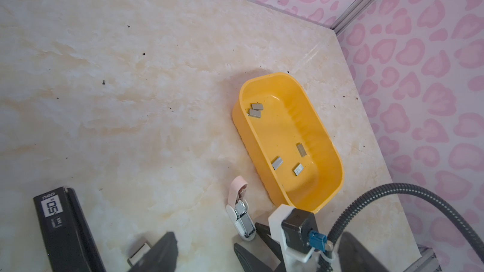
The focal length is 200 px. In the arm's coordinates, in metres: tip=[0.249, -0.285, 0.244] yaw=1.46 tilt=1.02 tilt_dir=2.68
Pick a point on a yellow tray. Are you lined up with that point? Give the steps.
Yellow tray: at (290, 124)
Spot straight below the gripper: (170, 239)
Offset right in the picture ~ 0.220 m
Offset up in the picture ~ 0.215 m
Picture right, in the arm's axes = (cos(yaw), sin(yaw)) = (cos(1.46), sin(1.46)) = (0.111, 0.994)
Picture up, in the arm's axes = (-sin(yaw), cos(yaw)) = (-0.994, 0.111)
Move = offset right * picture right + offset up * picture up = 0.220 * (0.111, 0.994) + 0.215 * (-0.994, 0.111) = (-0.189, 0.243) m
Target = tip + move = (0.249, -0.285) + (-0.189, 0.243) = (0.060, -0.042) m
Distance to move = sqrt((-0.189)**2 + 0.243**2) = 0.308 m
Lined up (within 0.02 m)? 0.308 >= 0.02, so no
